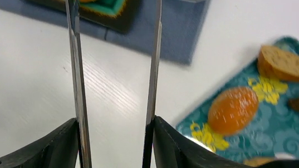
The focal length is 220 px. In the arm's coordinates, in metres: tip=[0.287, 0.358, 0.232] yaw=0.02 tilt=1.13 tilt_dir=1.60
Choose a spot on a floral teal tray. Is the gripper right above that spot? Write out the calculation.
Floral teal tray: at (273, 130)
Where the gripper would land: (124, 137)
Gap right in the picture ≈ 0.227 m
Gap up in the picture ≈ 0.005 m
Picture right, in the arm's axes = (cos(yaw), sin(yaw)) = (cos(0.02), sin(0.02)) = (1.000, 0.020)
Picture up, in the arm's axes = (-sin(yaw), cos(yaw)) = (-0.020, 1.000)
Move = gap right * picture right + gap up * picture up = 0.227 * (1.000, 0.020) + 0.005 * (-0.020, 1.000) = (0.227, 0.010) m
Target = tip + move = (0.287, 0.358) + (0.227, 0.010) = (0.514, 0.368) m
Length of the move = sqrt(0.227^2 + 0.010^2) = 0.227 m
Lined up (within 0.02 m)? 0.227 >= 0.02, so no
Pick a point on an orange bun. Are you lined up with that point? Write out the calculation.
Orange bun: at (233, 109)
Where the gripper would land: (124, 137)
Gap right in the picture ≈ 0.151 m
Gap up in the picture ≈ 0.033 m
Picture right, in the arm's axes = (cos(yaw), sin(yaw)) = (cos(0.02), sin(0.02)) = (1.000, 0.020)
Picture up, in the arm's axes = (-sin(yaw), cos(yaw)) = (-0.020, 1.000)
Move = gap right * picture right + gap up * picture up = 0.151 * (1.000, 0.020) + 0.033 * (-0.020, 1.000) = (0.150, 0.036) m
Target = tip + move = (0.287, 0.358) + (0.150, 0.036) = (0.437, 0.394) m
Length of the move = sqrt(0.150^2 + 0.036^2) = 0.154 m
Lined up (within 0.02 m)? 0.154 >= 0.02, so no
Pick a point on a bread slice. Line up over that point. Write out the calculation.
Bread slice: at (278, 63)
Where the gripper would land: (124, 137)
Gap right in the picture ≈ 0.223 m
Gap up in the picture ≈ 0.099 m
Picture right, in the arm's axes = (cos(yaw), sin(yaw)) = (cos(0.02), sin(0.02)) = (1.000, 0.020)
Picture up, in the arm's axes = (-sin(yaw), cos(yaw)) = (-0.020, 1.000)
Move = gap right * picture right + gap up * picture up = 0.223 * (1.000, 0.020) + 0.099 * (-0.020, 1.000) = (0.221, 0.103) m
Target = tip + move = (0.287, 0.358) + (0.221, 0.103) = (0.508, 0.461) m
Length of the move = sqrt(0.221^2 + 0.103^2) = 0.244 m
Already lined up (within 0.02 m)? 0.244 >= 0.02, so no
